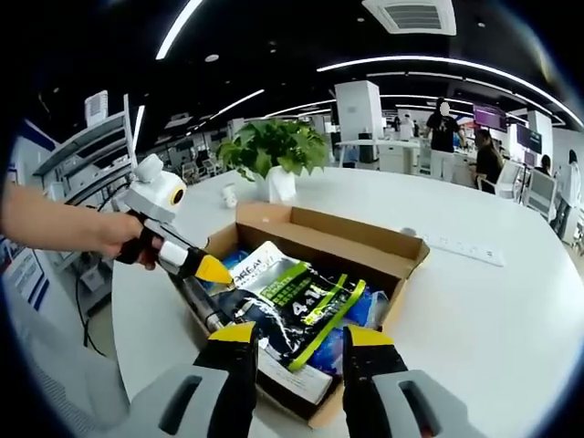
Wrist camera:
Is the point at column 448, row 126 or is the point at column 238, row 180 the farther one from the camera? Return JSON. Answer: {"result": "point at column 448, row 126"}
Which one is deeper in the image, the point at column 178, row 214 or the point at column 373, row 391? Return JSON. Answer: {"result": "point at column 178, row 214"}
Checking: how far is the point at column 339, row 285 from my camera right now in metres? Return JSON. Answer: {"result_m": 0.196}
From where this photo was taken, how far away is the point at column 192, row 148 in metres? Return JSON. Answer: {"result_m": 5.391}
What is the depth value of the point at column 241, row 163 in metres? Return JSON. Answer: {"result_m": 0.597}
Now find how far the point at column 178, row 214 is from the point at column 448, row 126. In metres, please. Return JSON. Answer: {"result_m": 2.919}
